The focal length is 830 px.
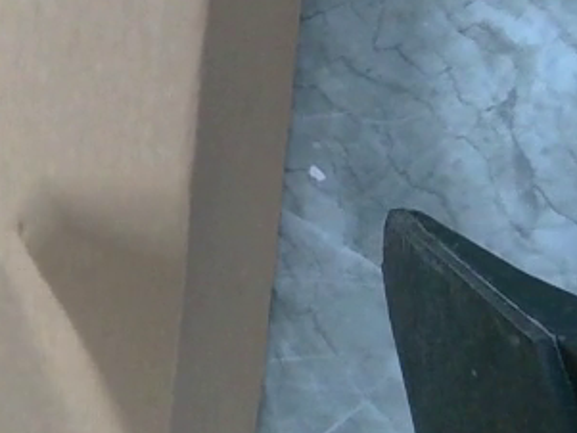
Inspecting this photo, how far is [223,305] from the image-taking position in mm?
180

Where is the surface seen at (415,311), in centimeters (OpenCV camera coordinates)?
(1.9, 1.4, 13.4)

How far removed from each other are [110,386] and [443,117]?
3.79 inches

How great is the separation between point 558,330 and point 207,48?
3.19 inches

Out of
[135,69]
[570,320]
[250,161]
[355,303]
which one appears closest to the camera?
[570,320]

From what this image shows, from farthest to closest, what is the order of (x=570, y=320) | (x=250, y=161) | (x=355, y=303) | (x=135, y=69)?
(x=355, y=303) → (x=250, y=161) → (x=135, y=69) → (x=570, y=320)

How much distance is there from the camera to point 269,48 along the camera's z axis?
178 mm

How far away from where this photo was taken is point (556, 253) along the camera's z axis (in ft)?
0.649

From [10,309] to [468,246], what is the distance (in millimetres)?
94

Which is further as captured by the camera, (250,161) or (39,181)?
(250,161)

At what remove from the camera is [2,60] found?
6.13 inches

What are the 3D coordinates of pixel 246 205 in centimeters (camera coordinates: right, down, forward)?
(-1.0, -0.3, 18.2)

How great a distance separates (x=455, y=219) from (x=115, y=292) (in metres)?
0.084

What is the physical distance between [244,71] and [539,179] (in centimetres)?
7.4

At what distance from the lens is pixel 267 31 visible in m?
0.176

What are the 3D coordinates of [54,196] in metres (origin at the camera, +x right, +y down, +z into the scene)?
(-0.046, -0.004, 0.159)

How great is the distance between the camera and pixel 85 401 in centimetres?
16.7

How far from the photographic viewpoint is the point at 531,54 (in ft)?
0.621

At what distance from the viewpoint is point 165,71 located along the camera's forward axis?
0.147 meters

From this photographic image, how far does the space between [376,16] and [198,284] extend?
79 mm

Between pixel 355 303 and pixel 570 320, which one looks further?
pixel 355 303

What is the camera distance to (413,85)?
0.198m

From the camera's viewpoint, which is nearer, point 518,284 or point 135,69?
point 518,284
